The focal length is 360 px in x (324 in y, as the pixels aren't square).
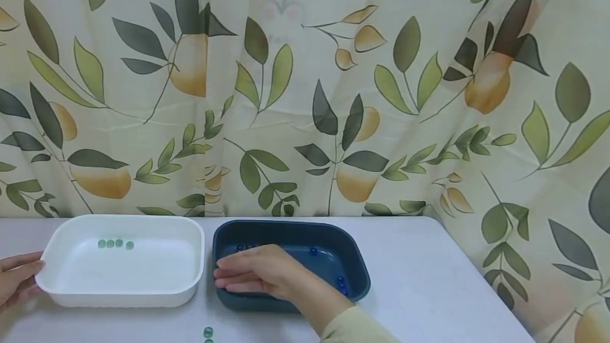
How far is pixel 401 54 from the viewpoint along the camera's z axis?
588 mm

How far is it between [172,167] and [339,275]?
35.5 cm

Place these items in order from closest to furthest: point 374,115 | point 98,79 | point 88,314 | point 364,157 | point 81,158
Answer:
point 98,79, point 88,314, point 81,158, point 374,115, point 364,157

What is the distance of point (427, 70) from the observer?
593 millimetres

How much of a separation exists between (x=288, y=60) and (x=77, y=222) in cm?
46.4

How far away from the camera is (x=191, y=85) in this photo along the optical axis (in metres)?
0.543

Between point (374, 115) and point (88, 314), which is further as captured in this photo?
point (374, 115)

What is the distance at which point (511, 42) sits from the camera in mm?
636

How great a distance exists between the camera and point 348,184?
2.445 feet

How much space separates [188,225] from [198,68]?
31.1 centimetres

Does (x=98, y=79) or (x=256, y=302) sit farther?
(x=256, y=302)

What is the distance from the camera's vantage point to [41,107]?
1.591 ft

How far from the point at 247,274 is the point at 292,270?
90mm

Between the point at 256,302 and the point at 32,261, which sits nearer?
the point at 32,261

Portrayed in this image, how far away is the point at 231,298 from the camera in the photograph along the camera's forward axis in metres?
0.569

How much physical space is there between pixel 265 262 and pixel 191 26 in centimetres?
37.2

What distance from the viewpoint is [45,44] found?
1.336 feet

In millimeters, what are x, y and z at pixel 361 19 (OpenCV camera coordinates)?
(76, -230, 503)

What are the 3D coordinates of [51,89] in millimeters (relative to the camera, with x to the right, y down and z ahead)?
(-365, -132, 461)

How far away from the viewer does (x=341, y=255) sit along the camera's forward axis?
2.185ft

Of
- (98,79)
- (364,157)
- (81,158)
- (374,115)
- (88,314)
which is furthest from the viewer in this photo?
(364,157)

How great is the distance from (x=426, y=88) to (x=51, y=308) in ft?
2.240

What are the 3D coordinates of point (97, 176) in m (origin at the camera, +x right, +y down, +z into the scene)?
(-0.360, 0.011, 0.578)
